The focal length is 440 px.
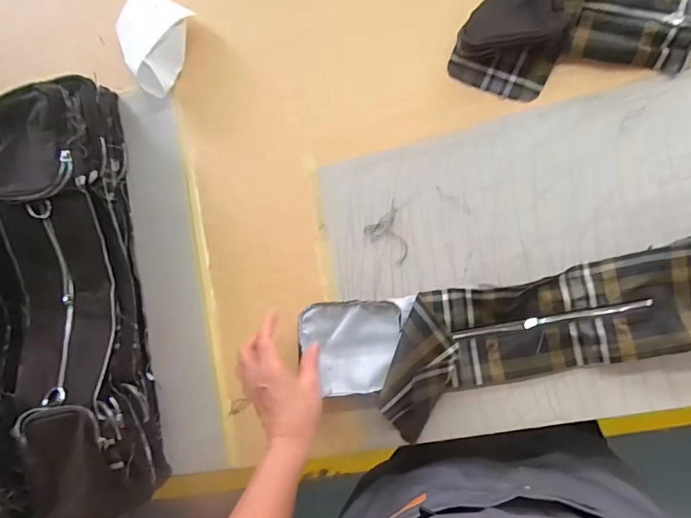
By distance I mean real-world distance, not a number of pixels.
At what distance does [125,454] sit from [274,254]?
11.16 inches

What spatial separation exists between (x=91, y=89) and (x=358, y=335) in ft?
1.50

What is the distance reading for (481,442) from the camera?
0.62m

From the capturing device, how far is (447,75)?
553 millimetres

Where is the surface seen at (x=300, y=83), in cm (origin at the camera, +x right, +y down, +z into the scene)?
(-5.6, -22.1, 59.0)

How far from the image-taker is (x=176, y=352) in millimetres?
610

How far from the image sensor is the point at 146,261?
0.63 meters

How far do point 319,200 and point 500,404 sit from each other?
331 millimetres

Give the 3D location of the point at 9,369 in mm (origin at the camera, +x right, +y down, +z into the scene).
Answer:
(-410, 138, 555)

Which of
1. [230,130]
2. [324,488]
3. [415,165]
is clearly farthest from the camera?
[324,488]

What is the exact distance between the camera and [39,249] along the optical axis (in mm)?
553

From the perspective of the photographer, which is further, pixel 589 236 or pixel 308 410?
pixel 589 236

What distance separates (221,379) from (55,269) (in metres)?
0.24

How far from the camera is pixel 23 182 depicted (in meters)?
0.54

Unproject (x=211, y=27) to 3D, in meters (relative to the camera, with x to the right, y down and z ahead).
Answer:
(-0.176, -0.304, 0.625)

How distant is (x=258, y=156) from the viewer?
60.3 centimetres

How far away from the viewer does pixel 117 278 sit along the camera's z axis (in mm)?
566

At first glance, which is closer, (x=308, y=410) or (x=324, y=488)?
(x=308, y=410)

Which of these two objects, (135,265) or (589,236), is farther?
(135,265)

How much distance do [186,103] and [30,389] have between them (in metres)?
0.40

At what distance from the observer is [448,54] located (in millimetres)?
556

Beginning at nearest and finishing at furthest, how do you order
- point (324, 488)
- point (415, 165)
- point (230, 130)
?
point (415, 165), point (230, 130), point (324, 488)

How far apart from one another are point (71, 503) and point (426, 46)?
0.66 meters
